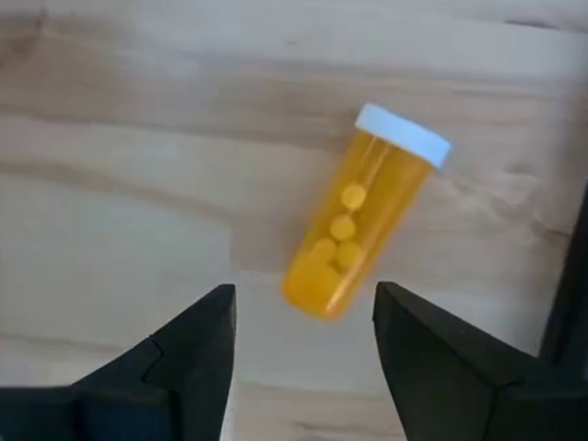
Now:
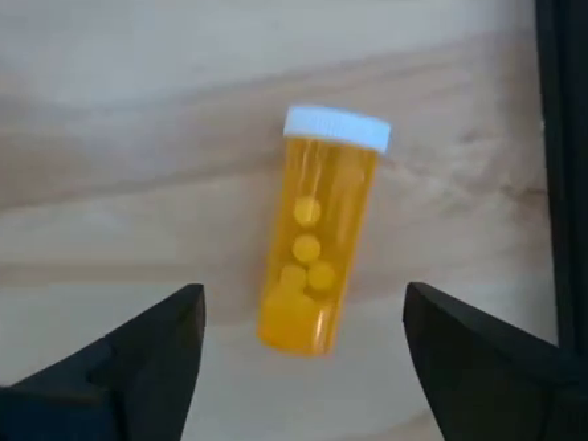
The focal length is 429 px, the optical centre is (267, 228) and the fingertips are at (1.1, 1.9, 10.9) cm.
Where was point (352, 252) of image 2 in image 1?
[382, 242]
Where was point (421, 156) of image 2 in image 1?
[468, 176]
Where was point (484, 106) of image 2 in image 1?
[539, 145]
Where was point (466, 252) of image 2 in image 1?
[480, 267]
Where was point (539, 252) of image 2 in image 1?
[545, 285]
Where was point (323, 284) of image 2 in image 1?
[349, 261]
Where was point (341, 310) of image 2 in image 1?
[358, 287]
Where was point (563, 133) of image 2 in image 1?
out of view
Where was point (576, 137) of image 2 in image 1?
out of view
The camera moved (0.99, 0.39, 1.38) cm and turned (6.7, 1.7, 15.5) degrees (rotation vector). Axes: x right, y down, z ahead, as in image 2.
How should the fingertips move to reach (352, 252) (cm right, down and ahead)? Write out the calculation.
In image 1: (382, 242)
Lens distortion: small
Corrected for the turn = (382, 242) rotated by (-6.7, -1.7, -15.5) degrees = (376, 262)
Shift in x = 376 - 352 = 24 px
Pixels from centre = 376 - 267 = 109 px
Depth = (focal length · move right - pixels from centre · move ahead) / shift = (429 · 0.99 - 109 · 1.38) / 24 = (424.71 - 150.42) / 24 = 274.29 / 24 = 11.4 cm
Right of the camera = (x - centre x) · depth / focal length = (352 - 267) · 11.4 / 429 = 2.3 cm
Down from the camera = (y - centre y) · depth / focal length = (252 - 228) · 11.4 / 429 = 0.6 cm
From the fingertips = (right, down, depth) - fingertips = (2.3, 0.6, 11.4) - (1.1, 1.9, 10.9) = (1.2, -1.3, 0.5) cm
Between the fingers? maybe
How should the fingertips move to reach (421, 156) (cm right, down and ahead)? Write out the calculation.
In image 1: (468, 176)
Lens distortion: small, but there's too little parallax to triangulate reliably
Estimated depth ≈ 12.4 cm
Right of the camera = (x - centre x) · depth / focal length = (421 - 267) · 12.4 / 429 = 4.5 cm
Down from the camera = (y - centre y) · depth / focal length = (156 - 228) · 12.4 / 429 = -2.1 cm
From the fingertips = (right, down, depth) - fingertips = (4.5, -2.1, 12.4) - (1.1, 1.9, 10.9) = (3.4, -4.0, 1.5) cm
Between the fingers? no
